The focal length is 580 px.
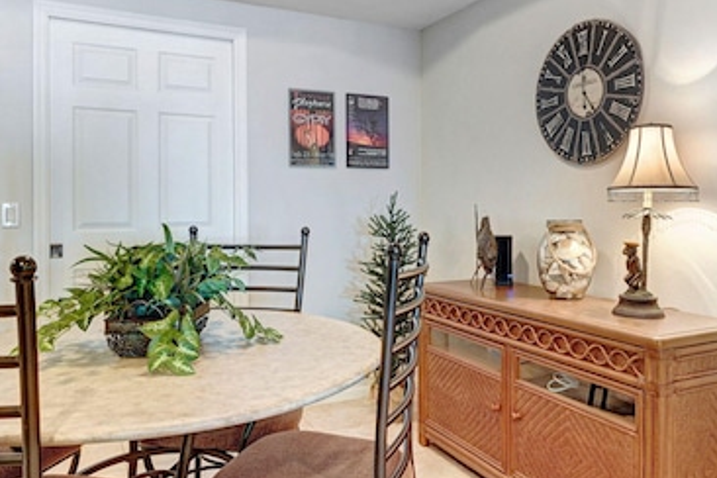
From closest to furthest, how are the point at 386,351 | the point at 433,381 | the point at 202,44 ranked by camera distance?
the point at 386,351
the point at 433,381
the point at 202,44

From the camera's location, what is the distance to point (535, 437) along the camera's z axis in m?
2.16

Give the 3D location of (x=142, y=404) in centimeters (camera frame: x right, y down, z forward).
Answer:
(-42, 32, 117)

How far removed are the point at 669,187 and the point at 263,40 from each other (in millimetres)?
2424

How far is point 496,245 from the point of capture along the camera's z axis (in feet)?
9.13

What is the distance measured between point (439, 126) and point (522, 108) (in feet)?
2.61

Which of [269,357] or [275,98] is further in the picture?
[275,98]

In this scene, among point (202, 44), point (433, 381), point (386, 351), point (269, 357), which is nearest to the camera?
point (386, 351)

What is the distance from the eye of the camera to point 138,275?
149 centimetres

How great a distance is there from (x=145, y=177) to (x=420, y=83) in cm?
183

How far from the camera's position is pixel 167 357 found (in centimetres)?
136

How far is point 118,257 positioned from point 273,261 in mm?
2034

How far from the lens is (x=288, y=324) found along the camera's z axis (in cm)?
191

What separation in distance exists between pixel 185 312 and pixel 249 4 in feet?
7.91

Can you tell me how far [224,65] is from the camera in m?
3.36

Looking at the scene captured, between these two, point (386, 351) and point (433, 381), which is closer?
point (386, 351)

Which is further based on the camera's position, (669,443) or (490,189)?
(490,189)

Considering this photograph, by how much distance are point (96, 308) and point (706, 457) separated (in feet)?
5.88

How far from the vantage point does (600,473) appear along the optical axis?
1876 millimetres

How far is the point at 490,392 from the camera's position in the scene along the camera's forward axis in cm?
240

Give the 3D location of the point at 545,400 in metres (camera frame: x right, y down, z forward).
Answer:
(0.69, 0.58, 2.11)

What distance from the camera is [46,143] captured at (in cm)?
297

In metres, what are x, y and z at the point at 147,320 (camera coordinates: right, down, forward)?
(-0.52, 0.20, 1.50)
